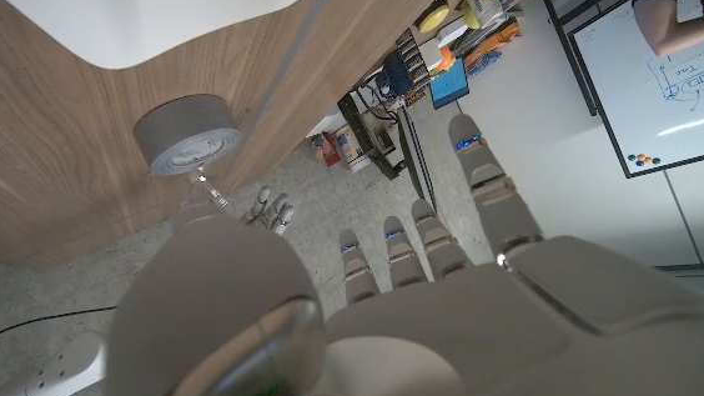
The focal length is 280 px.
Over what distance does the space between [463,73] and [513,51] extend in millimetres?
500

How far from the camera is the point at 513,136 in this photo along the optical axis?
2.124 m

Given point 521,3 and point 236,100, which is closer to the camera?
point 236,100

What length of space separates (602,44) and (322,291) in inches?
70.29

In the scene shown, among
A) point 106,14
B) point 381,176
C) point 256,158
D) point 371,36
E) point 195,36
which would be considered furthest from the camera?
point 381,176

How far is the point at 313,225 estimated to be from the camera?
4.156 ft

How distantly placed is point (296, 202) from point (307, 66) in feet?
2.699

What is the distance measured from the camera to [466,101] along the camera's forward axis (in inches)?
88.54

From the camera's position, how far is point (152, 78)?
0.988 ft

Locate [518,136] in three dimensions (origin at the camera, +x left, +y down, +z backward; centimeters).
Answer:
(-119.9, -40.2, -209.9)

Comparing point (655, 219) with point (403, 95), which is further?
point (655, 219)

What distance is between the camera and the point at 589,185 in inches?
76.16

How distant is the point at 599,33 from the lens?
4.916 ft

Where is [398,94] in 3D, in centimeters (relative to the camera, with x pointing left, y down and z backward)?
(-13.4, -27.7, -83.3)

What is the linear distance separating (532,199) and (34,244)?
2.615 meters

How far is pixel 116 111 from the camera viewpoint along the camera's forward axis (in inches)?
12.44

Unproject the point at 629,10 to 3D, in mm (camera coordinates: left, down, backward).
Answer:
(-1288, -797, -1407)

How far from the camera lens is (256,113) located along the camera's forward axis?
0.531 m

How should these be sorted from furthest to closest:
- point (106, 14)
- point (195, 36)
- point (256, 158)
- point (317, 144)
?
1. point (317, 144)
2. point (256, 158)
3. point (195, 36)
4. point (106, 14)

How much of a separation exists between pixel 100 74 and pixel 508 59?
7.472 feet

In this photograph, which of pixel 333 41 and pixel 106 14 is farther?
pixel 333 41

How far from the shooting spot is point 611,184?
186.2cm

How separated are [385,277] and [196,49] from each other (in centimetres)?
129.4
